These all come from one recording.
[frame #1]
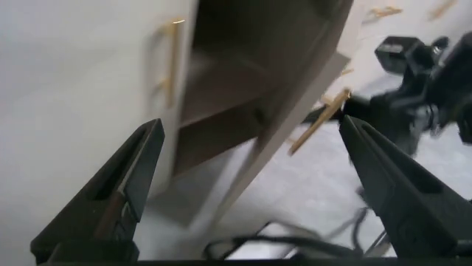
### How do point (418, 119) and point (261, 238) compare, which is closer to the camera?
point (418, 119)

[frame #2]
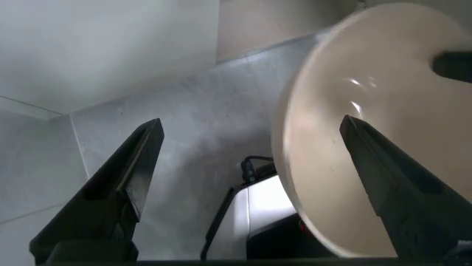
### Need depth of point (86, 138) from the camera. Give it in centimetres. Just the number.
62.0

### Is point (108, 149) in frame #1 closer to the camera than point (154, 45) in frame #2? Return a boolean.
false

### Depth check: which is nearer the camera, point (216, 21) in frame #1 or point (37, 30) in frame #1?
point (37, 30) in frame #1

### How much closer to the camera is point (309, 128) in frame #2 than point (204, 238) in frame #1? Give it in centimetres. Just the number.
65.6

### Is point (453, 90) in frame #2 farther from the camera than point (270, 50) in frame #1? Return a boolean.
false

